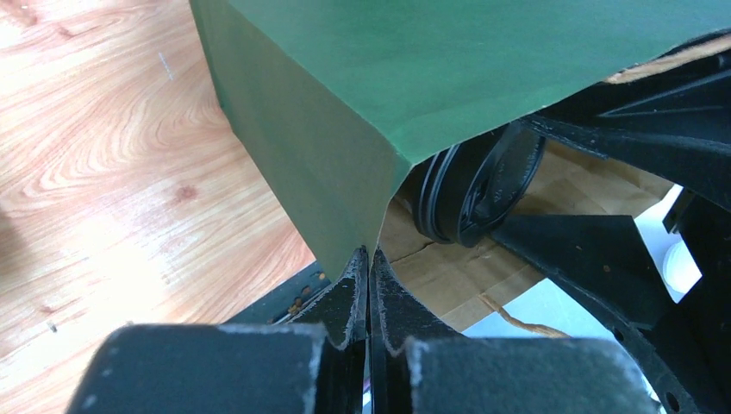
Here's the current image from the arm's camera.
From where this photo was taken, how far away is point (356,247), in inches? About 5.8 in.
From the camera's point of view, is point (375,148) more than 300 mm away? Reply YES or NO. NO.
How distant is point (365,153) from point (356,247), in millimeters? About 44 mm.
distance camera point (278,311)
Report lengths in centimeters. About 37.6 cm.
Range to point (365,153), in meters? About 0.117 m.
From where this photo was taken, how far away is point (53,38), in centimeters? About 27.1 cm.
